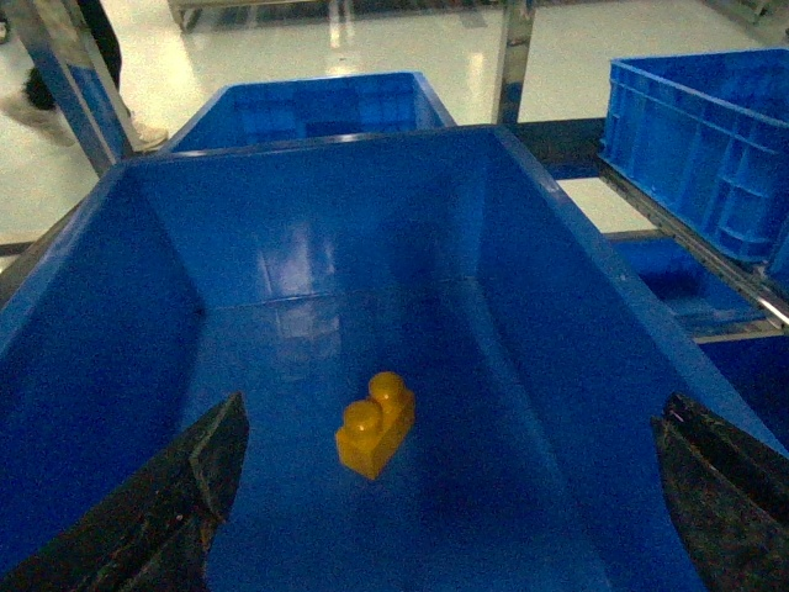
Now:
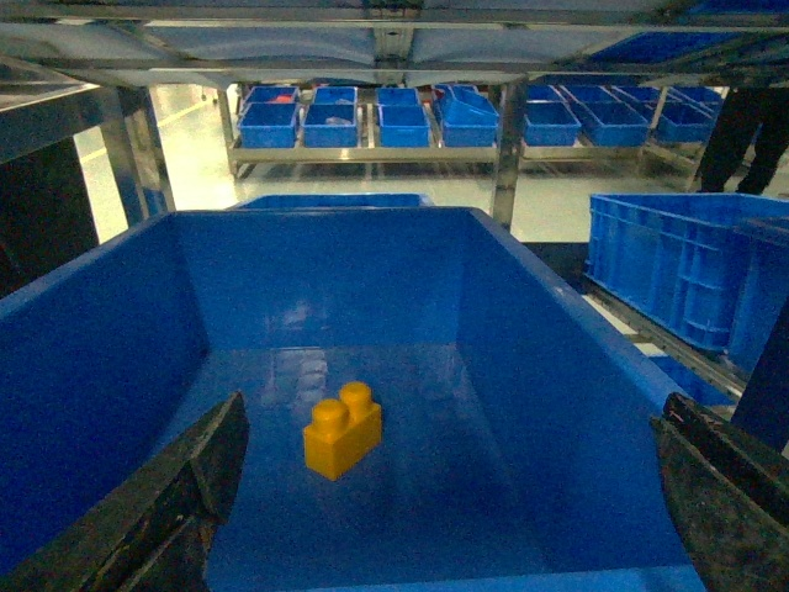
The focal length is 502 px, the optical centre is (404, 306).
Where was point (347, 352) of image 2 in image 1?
[360, 300]
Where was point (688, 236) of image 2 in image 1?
[738, 131]
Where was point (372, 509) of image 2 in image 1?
[418, 510]
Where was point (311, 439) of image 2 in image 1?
[345, 444]
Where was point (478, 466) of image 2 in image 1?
[521, 446]
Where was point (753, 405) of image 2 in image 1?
out of view
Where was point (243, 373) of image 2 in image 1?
[248, 336]
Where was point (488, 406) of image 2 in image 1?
[525, 370]
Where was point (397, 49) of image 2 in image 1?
out of view
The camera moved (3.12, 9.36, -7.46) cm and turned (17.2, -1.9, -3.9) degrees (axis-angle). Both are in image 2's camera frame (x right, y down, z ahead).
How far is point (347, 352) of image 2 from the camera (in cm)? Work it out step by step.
In image 1: (360, 300)
Lens distortion: small
With the camera's turn undone = (360, 300) rotated by (-17.2, 1.9, 3.9) degrees = (371, 452)
Shift in y = 452 - 352 = 100 px
Pixels from centre = 452 - 306 = 146 px
Depth = (focal length × move down - pixels from centre × move ahead) / shift = (502 × 9.36 - 146 × (-7.46)) / 100 = (4698.72 - (-1089.16)) / 100 = 5787.88 / 100 = 57.9 cm
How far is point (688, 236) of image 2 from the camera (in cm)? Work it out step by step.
In image 1: (738, 131)
Lens distortion: small
With the camera's turn undone = (738, 131) rotated by (-17.2, 1.9, 3.9) degrees = (751, 309)
Shift in y = 309 - 236 = 73 px
Pixels from centre = 309 - 306 = 3 px
Depth = (focal length × move down - pixels from centre × move ahead) / shift = (502 × 9.36 - 3 × (-7.46)) / 73 = (4698.72 - (-22.38)) / 73 = 4721.1 / 73 = 64.7 cm
